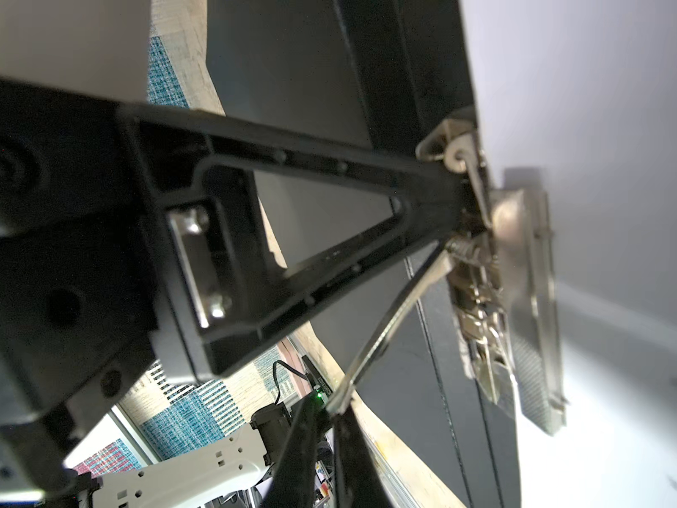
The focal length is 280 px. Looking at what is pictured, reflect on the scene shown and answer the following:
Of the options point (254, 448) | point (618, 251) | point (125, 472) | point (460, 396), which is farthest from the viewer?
point (254, 448)

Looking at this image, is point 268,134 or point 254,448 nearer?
point 268,134

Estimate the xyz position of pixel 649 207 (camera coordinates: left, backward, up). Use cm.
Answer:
(-5.0, -4.9, 0.7)

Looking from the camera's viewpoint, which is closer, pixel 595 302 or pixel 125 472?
pixel 595 302

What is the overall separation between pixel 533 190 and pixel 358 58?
0.226ft

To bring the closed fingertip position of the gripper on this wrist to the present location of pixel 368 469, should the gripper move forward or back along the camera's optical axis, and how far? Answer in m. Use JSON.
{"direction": "back", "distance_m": 0.030}

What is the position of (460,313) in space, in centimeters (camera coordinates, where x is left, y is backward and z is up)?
(-4.2, -10.2, -1.9)

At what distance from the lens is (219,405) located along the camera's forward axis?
73.6cm

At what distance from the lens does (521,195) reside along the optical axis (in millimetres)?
63

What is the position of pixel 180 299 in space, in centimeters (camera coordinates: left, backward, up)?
(3.8, -6.7, -1.0)

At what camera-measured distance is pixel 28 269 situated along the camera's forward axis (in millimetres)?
43

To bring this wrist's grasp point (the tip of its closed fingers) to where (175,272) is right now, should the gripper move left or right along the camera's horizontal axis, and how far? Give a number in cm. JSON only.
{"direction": "left", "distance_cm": 3.3}

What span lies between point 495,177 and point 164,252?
3.05 inches

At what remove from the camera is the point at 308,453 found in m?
0.07

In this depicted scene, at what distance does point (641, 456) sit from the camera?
0.07m

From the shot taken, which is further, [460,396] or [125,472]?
[125,472]

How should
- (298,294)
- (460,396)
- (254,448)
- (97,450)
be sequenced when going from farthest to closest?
(97,450), (254,448), (460,396), (298,294)

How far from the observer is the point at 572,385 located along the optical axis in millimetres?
78

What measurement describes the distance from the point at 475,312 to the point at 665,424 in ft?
0.14

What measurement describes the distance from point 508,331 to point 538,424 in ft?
0.10

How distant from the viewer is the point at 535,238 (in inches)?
2.59

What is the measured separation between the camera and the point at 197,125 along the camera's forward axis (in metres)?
0.06

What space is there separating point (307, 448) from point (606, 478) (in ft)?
0.28

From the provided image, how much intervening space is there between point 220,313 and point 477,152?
0.246 ft

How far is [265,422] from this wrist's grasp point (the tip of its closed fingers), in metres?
0.40

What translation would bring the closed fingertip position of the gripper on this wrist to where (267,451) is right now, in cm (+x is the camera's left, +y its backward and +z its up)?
(9.5, -30.5, -20.9)

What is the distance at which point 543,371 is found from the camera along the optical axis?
0.08 m
